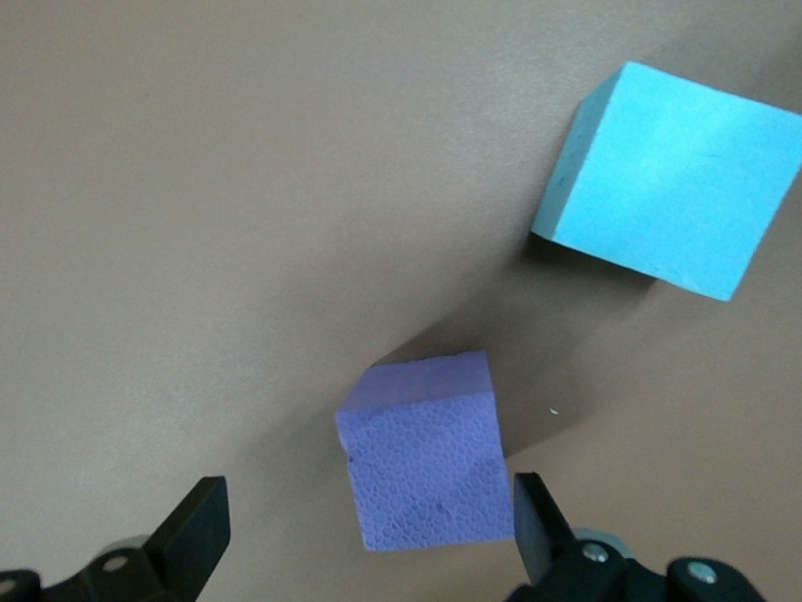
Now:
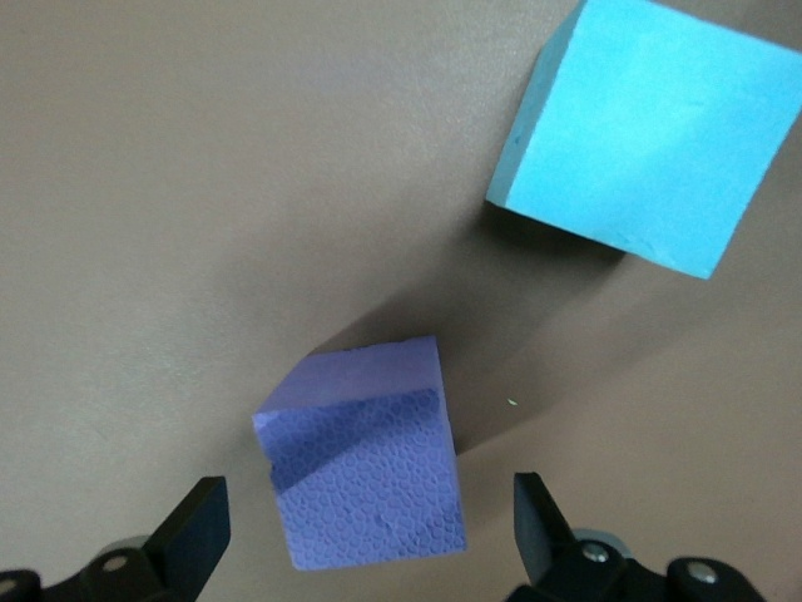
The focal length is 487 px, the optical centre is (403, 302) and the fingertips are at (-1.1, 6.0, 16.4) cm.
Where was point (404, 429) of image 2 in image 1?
[463, 427]
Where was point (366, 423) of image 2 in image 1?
[431, 422]
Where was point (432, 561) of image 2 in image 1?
[489, 545]
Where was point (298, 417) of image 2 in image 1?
[373, 415]
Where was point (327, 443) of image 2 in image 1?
[397, 439]
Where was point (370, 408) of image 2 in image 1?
[434, 409]
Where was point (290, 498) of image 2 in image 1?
[364, 486]
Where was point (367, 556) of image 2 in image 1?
[429, 539]
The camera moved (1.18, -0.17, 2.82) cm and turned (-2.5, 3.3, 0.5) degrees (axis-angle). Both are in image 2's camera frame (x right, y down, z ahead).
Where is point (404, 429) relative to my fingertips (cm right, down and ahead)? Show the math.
In image 1: (463, 427)
Lens distortion: small
With the camera's turn undone = (463, 427) rotated by (2.5, -3.3, -0.5) degrees = (435, 404)
Parallax in x = 435 − 404 = 31 px
Pixels from centre = 435 − 403 = 32 px
Depth = (focal length × move right − pixels from centre × move ahead) ÷ parallax = (487 × 1.18 − 32 × 2.82) ÷ 31 = (574.66 − 90.24) ÷ 31 = 484.42 ÷ 31 = 15.6 cm
Right of the camera = (x − centre x) × depth ÷ focal length = (404 − 403) × 15.6 ÷ 487 = 0.0 cm
Down from the camera = (y − centre y) × depth ÷ focal length = (429 − 302) × 15.6 ÷ 487 = 4.1 cm
Offset = (right, down, depth) − fingertips = (0.0, 4.1, 15.6) − (-1.1, 6.0, 16.4) = (1.1, -1.9, -0.8) cm
Between the fingers? no
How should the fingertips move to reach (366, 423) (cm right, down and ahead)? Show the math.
In image 1: (431, 422)
Lens distortion: small
With the camera's turn undone = (431, 422) rotated by (2.5, -3.3, -0.5) degrees = (404, 399)
Parallax in x = 404 − 366 = 38 px
Pixels from centre = 404 − 403 = 1 px
Depth = (focal length × move right − pixels from centre × move ahead) ÷ parallax = (487 × 1.18 − 1 × 2.82) ÷ 38 = (574.66 − 2.82) ÷ 38 = 571.84 ÷ 38 = 15.0 cm
Right of the camera = (x − centre x) × depth ÷ focal length = (366 − 403) × 15.0 ÷ 487 = -1.1 cm
Down from the camera = (y − centre y) × depth ÷ focal length = (423 − 302) × 15.0 ÷ 487 = 3.7 cm
Offset = (right, down, depth) − fingertips = (-1.1, 3.7, 15.0) − (-1.1, 6.0, 16.4) = (0.0, -2.3, -1.4) cm
Between the fingers? no
